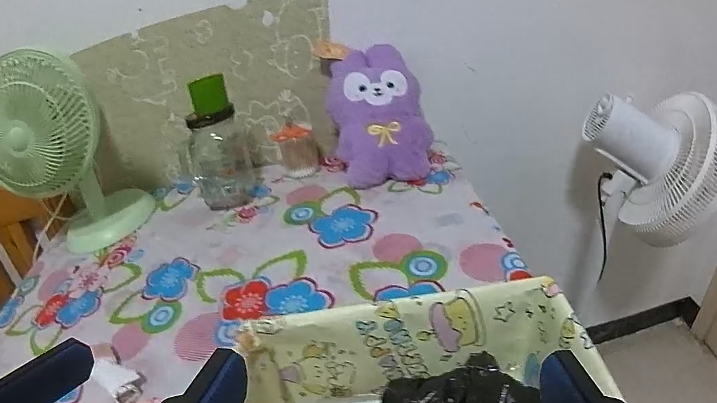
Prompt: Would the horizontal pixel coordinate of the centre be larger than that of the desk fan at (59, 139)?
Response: yes

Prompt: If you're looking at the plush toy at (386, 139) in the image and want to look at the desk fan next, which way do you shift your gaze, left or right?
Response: left

